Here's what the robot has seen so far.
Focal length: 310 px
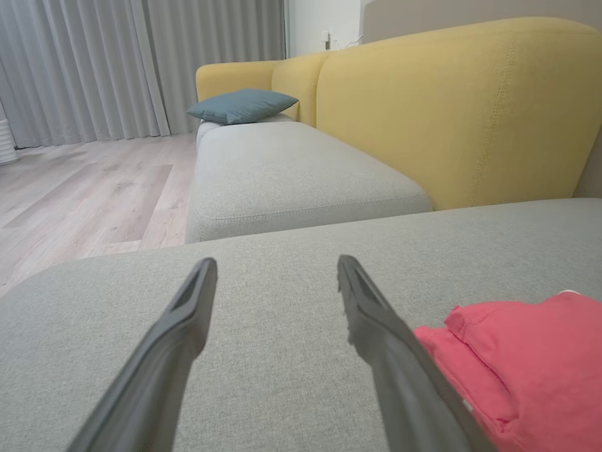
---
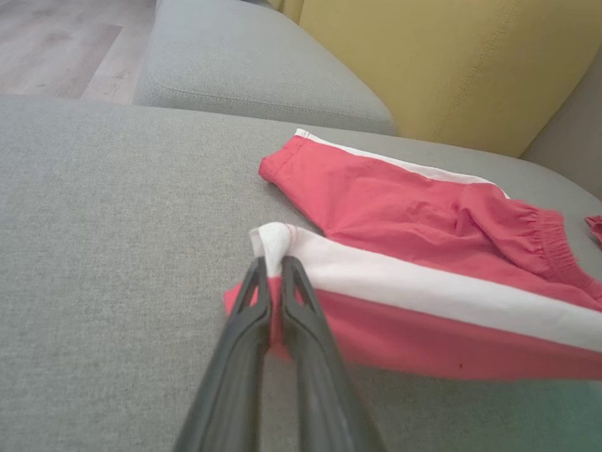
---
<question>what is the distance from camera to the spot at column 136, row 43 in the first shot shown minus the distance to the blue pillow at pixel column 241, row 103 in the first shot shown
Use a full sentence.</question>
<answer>From the viewpoint, the spot at column 136, row 43 in the first shot shown is farther than the blue pillow at pixel column 241, row 103 in the first shot shown by approximately 1.38 m.</answer>
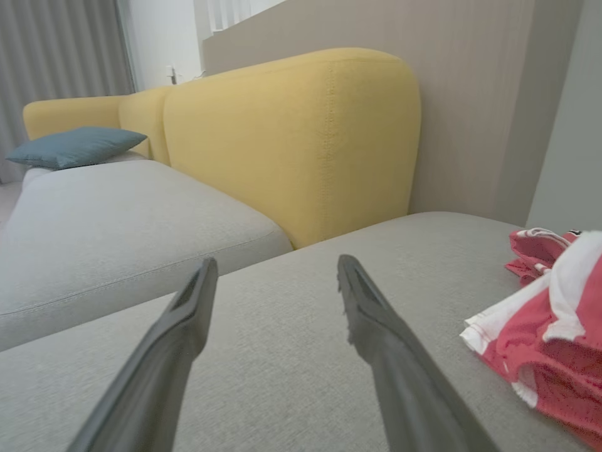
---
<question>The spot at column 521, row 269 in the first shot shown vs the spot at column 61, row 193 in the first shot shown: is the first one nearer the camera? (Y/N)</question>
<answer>Y</answer>
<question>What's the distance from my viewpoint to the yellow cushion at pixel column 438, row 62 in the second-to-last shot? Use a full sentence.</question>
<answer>Along the camera's viewing axis, the yellow cushion at pixel column 438, row 62 in the second-to-last shot is 0.68 m out.</answer>
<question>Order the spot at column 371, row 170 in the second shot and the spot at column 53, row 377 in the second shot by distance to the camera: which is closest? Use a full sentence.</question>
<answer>In the depth comparison of the spot at column 371, row 170 in the second shot and the spot at column 53, row 377 in the second shot, the closer one is the spot at column 53, row 377 in the second shot.</answer>
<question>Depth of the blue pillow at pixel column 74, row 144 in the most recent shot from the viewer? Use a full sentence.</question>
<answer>The distance from the camera to the blue pillow at pixel column 74, row 144 in the most recent shot is 1.31 m.</answer>
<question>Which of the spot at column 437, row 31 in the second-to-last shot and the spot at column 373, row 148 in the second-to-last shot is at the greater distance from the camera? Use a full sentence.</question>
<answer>Given the spot at column 437, row 31 in the second-to-last shot and the spot at column 373, row 148 in the second-to-last shot, the farther one from the lens is the spot at column 437, row 31 in the second-to-last shot.</answer>
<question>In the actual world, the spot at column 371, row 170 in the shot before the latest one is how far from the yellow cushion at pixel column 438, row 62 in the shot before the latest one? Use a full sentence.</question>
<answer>The vector from the spot at column 371, row 170 in the shot before the latest one to the yellow cushion at pixel column 438, row 62 in the shot before the latest one has a length of 0.49 m.</answer>
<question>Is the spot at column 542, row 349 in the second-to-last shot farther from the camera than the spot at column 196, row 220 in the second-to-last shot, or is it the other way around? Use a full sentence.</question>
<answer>Seen from the camera, of the spot at column 542, row 349 in the second-to-last shot and the spot at column 196, row 220 in the second-to-last shot the further one is the spot at column 196, row 220 in the second-to-last shot.</answer>
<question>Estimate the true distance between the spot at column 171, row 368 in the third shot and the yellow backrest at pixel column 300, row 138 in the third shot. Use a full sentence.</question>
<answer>The spot at column 171, row 368 in the third shot and the yellow backrest at pixel column 300, row 138 in the third shot are 0.59 m apart.</answer>
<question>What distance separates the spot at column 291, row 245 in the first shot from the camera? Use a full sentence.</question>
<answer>In camera coordinates, the spot at column 291, row 245 in the first shot has a depth of 0.43 m.</answer>
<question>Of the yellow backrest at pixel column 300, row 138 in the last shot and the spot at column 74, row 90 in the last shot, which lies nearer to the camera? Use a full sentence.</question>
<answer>Looking at the yellow backrest at pixel column 300, row 138 in the last shot and the spot at column 74, row 90 in the last shot, the camera sits closer to the yellow backrest at pixel column 300, row 138 in the last shot.</answer>
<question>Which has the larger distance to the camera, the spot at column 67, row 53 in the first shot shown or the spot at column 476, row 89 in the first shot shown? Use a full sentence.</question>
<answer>Depth comparison of the spot at column 67, row 53 in the first shot shown and the spot at column 476, row 89 in the first shot shown: the farther is the spot at column 67, row 53 in the first shot shown.</answer>
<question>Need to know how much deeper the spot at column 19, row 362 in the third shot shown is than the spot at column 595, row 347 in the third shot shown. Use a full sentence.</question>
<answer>Depth-wise, the spot at column 19, row 362 in the third shot shown exceeds the spot at column 595, row 347 in the third shot shown by 0.05 m.</answer>
